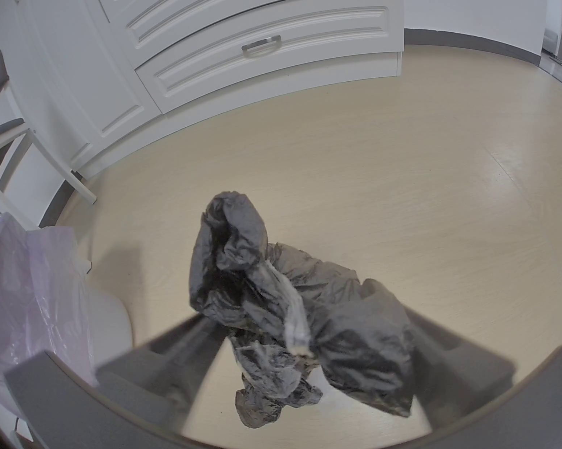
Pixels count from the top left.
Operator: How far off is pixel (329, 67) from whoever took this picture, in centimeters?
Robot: Approximately 41.9 centimeters
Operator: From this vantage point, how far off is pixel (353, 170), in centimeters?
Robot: Approximately 27.5 centimeters
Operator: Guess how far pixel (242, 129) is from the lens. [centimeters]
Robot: Approximately 44.8 centimeters
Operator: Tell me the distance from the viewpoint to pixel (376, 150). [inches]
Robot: Approximately 11.1 inches
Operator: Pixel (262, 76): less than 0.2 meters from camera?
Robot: No
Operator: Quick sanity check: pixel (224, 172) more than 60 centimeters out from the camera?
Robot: No
